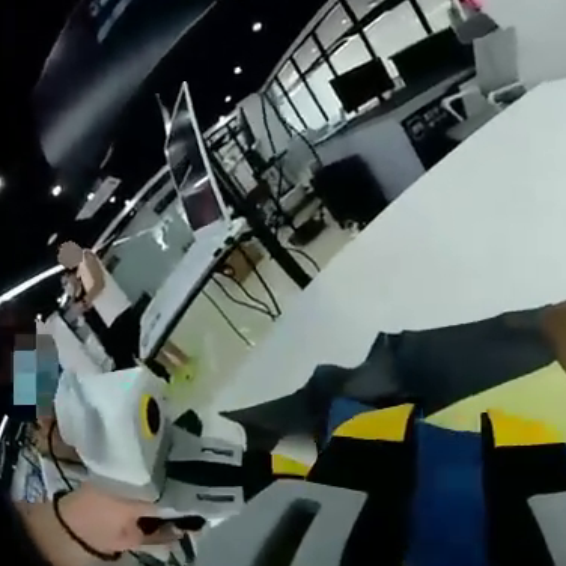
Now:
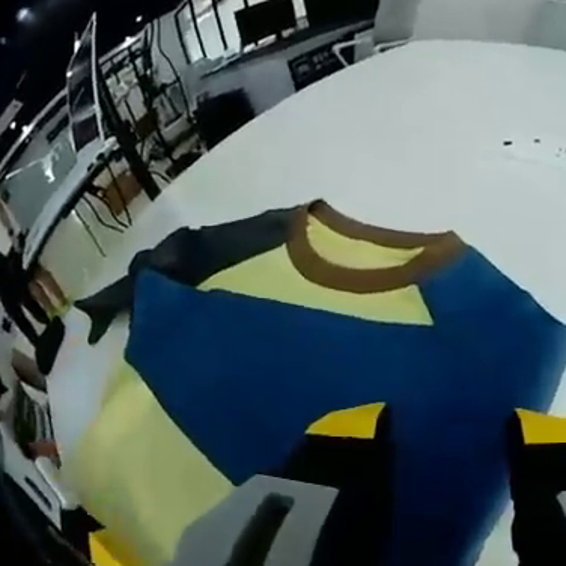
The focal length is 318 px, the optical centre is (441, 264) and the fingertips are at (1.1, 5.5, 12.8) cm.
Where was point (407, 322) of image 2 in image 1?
out of view
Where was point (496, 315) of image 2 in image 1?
out of view
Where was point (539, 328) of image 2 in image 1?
out of view
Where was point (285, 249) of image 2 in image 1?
[559, 368]
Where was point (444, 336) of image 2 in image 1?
out of view
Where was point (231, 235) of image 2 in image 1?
[470, 352]
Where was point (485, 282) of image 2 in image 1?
out of view
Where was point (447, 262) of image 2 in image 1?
out of view
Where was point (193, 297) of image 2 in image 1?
[441, 439]
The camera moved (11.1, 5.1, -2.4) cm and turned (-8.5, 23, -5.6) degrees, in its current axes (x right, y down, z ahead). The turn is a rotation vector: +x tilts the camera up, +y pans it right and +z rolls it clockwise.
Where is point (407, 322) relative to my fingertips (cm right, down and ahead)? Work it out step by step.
Same point in image 1: out of view, so can't triangulate
Depth by eye ≈ 18.0 cm
Right of the camera = (x − centre x) × depth ÷ focal length = (407 − 441) × 18.0 ÷ 318 = -1.9 cm
Down from the camera = (y − centre y) × depth ÷ focal length = (322 − 264) × 18.0 ÷ 318 = 3.3 cm
Offset = (right, down, depth) − fingertips = (-1.9, 3.3, 18.0) − (1.1, 5.5, 12.8) = (-3.0, -2.2, 5.2) cm
Between the fingers? no
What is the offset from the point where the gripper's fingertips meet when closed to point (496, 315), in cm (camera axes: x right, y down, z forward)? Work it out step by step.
Same point in image 1: out of view, so can't triangulate
Depth by eye ≈ 17.7 cm
Right of the camera = (x − centre x) × depth ÷ focal length = (496 − 441) × 17.7 ÷ 318 = 3.1 cm
Down from the camera = (y − centre y) × depth ÷ focal length = (315 − 264) × 17.7 ÷ 318 = 2.8 cm
Offset = (right, down, depth) − fingertips = (3.1, 2.8, 17.7) − (1.1, 5.5, 12.8) = (2.0, -2.7, 4.9) cm
Between the fingers? no
